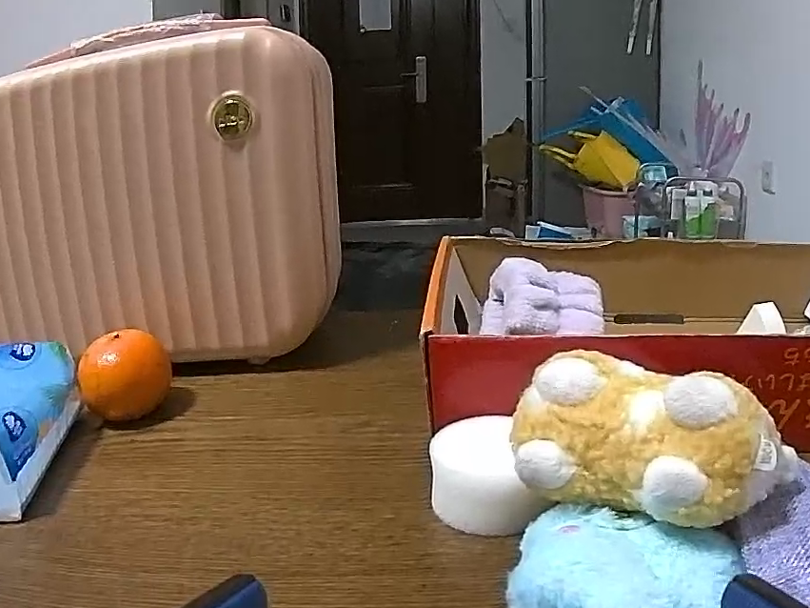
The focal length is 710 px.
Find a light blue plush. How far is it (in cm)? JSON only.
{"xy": [615, 590], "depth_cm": 22.0}
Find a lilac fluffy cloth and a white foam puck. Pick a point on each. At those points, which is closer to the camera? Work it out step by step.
Lilac fluffy cloth: at (543, 294), depth ≈ 35.9 cm
White foam puck: at (477, 471), depth ≈ 30.6 cm
Depths: 30.6 < 35.9
Closer: white foam puck
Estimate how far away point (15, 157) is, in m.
0.395
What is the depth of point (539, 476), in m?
0.259
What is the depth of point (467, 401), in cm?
34.9
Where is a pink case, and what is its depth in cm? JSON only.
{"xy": [139, 199], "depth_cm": 42.1}
